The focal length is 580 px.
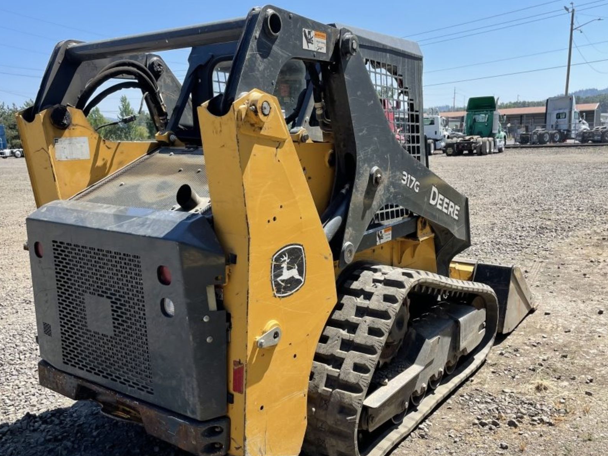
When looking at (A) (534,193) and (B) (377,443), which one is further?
(A) (534,193)

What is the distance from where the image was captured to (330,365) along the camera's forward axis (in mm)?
3312

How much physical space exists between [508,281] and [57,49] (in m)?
4.31

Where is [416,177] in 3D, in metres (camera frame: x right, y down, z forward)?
(0.79, -0.36, 4.13)

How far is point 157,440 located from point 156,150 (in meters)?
1.95

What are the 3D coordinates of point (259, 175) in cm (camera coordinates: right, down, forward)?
(-20, -23, 262)

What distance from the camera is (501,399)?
435 cm

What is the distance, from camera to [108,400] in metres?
3.08

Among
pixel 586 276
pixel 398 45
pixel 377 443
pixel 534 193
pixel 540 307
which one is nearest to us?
pixel 377 443

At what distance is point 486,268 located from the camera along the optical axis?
18.9 ft

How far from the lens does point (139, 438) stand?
3.83 m

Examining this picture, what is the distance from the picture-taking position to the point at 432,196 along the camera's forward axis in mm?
4397

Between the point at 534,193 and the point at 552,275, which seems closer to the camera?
the point at 552,275

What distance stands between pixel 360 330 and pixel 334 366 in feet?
0.84

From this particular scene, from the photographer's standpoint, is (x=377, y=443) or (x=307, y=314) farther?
(x=377, y=443)

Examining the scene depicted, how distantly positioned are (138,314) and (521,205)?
484 inches

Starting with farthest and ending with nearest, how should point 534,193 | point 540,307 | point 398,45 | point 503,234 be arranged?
1. point 534,193
2. point 503,234
3. point 540,307
4. point 398,45

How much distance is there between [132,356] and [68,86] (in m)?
2.01

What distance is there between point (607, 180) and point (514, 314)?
1387 cm

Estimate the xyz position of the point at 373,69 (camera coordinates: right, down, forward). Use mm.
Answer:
(458, -1050, 3903)

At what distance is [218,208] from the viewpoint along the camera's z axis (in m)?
2.64

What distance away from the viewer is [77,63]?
3.92 m

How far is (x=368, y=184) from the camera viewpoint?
360 cm
